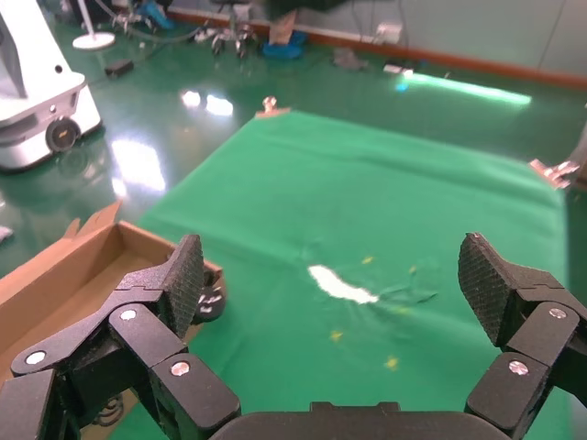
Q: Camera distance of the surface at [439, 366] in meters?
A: roughly 0.43 metres
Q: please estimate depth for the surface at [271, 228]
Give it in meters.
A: roughly 0.59 metres
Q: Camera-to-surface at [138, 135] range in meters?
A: roughly 2.35 metres
